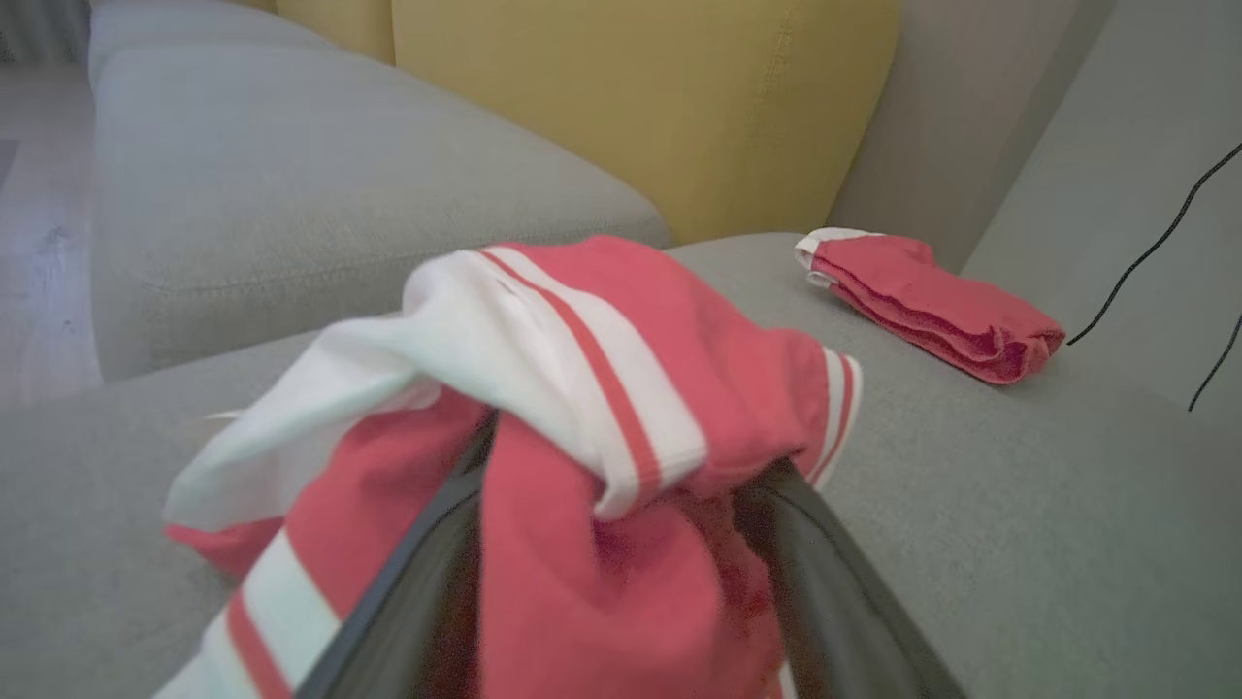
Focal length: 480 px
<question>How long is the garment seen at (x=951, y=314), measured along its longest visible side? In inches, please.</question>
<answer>In real life, the garment seen at (x=951, y=314) is about 6.7 in long.</answer>
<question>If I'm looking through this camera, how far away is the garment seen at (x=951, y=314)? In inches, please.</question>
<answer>From the viewpoint of this photo, the garment seen at (x=951, y=314) is 11.7 in away.</answer>
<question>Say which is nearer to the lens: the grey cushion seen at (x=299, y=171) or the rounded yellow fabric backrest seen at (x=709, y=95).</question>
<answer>In the depth comparison of the grey cushion seen at (x=299, y=171) and the rounded yellow fabric backrest seen at (x=709, y=95), the closer one is the grey cushion.</answer>
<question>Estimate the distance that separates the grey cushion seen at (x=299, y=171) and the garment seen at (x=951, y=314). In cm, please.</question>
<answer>The real-world distance between the grey cushion seen at (x=299, y=171) and the garment seen at (x=951, y=314) is approximately 53.4 cm.</answer>
